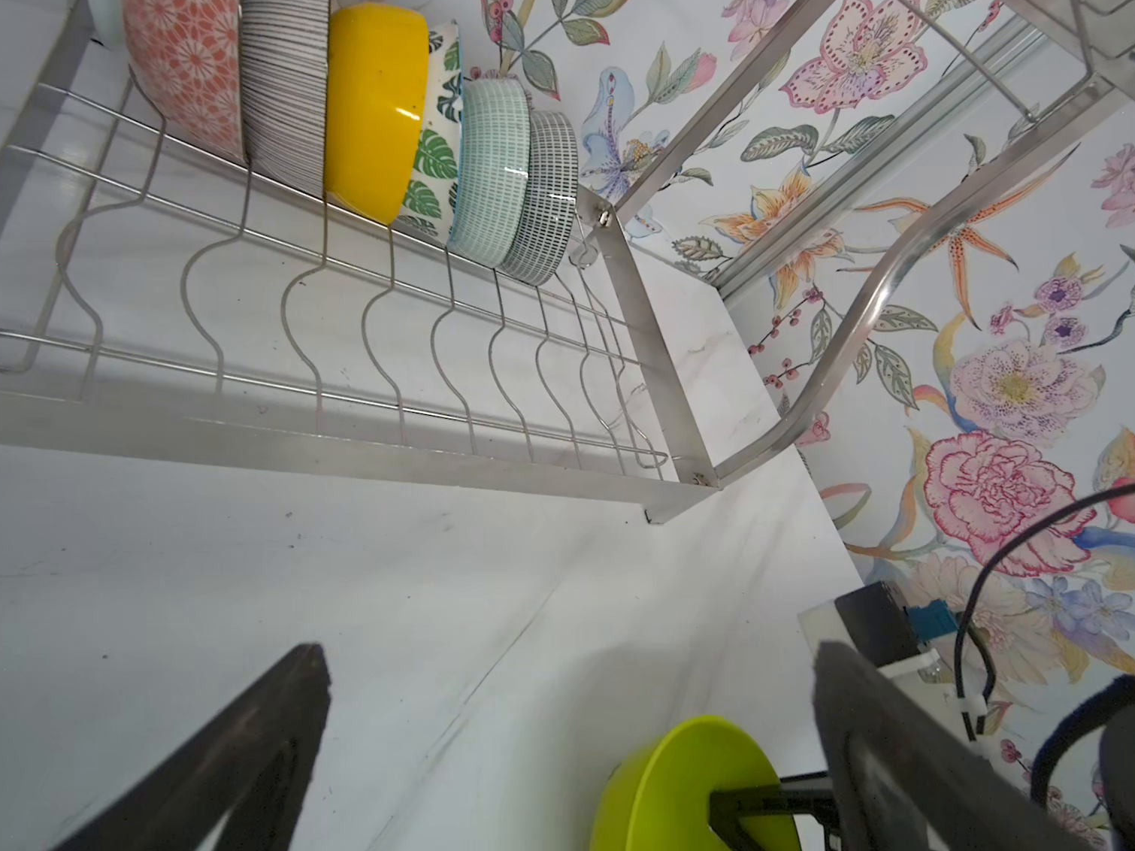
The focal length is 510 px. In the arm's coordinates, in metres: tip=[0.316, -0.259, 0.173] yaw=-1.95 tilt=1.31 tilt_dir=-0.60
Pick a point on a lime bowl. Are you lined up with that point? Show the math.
Lime bowl: pixel (679, 786)
Spot straight below the gripper: (303, 788)
Offset right in the image ≈ 0.176 m
Offset up in the image ≈ 0.012 m
Image right, in the arm's axes = (cos(yaw), sin(yaw)) = (cos(-1.95), sin(-1.95)) = (-0.370, -0.929)
Image up, in the arm's axes = (-sin(yaw), cos(yaw)) = (0.929, -0.370)
Move = offset right * image right + offset up * image up = 0.176 * (-0.370, -0.929) + 0.012 * (0.929, -0.370) = (-0.054, -0.168) m
Goal = tip + move = (0.316, -0.259) + (-0.054, -0.168) = (0.262, -0.427) m
Length of the move = sqrt((-0.054)^2 + (-0.168)^2) = 0.176 m
Lined up (within 0.02 m)? 0.176 >= 0.02, so no
